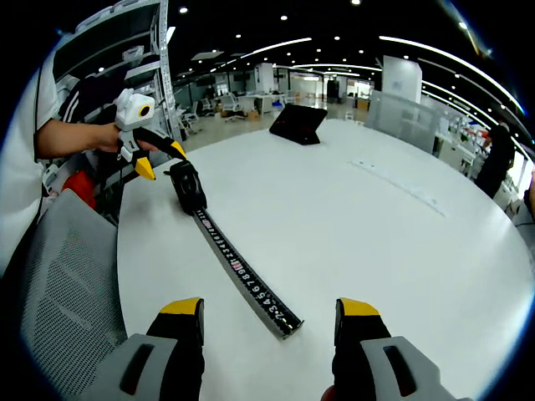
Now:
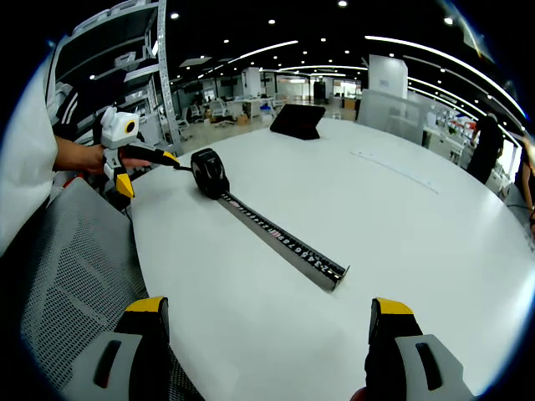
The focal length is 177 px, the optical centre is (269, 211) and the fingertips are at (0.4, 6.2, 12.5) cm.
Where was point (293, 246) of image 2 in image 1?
[252, 284]
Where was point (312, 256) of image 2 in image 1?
[269, 298]
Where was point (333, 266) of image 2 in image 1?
[288, 315]
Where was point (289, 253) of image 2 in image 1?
[246, 291]
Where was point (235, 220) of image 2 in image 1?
[204, 243]
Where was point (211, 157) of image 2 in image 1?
[185, 173]
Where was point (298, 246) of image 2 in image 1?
[258, 284]
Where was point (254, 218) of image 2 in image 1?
[221, 244]
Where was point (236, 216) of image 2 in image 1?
[205, 238]
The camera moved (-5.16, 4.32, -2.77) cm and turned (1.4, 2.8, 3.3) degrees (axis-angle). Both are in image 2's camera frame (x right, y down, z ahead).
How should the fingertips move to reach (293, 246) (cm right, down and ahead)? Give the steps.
In image 1: (252, 284)
Lens distortion: small
Without the rotation = (252, 284) rotated by (-1.4, -2.8, -3.3) degrees = (247, 291)
Disparity in x = 247 - 293 = -46 px
Pixels from centre = 247 - 269 = -22 px
Depth = (focal length * move right - pixels from centre * move ahead) / disparity = (177 * (-5.16) - (-22) * (-2.77)) / (-46) = (-913.32 - 60.94) / (-46) = -974.26 / (-46) = 21.2 cm
Right of the camera = (x - centre x) * depth / focal length = (293 - 269) * 21.2 / 177 = 2.9 cm
Down from the camera = (y - centre y) * depth / focal length = (246 - 211) * 21.2 / 177 = 4.2 cm
From the fingertips = (right, down, depth) - fingertips = (2.9, 4.2, 21.2) - (0.4, 6.2, 12.5) = (2.5, -2.0, 8.7) cm
Between the fingers? no
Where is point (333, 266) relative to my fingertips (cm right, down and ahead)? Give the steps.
In image 1: (288, 315)
Lens distortion: too large to triangulate
Depth: about 17.6 cm
Right of the camera: about 6.8 cm
Down from the camera: about 5.9 cm
From the fingertips = (right, down, depth) - fingertips = (6.8, 5.9, 17.6) - (0.4, 6.2, 12.5) = (6.4, -0.3, 5.1) cm
Between the fingers? no
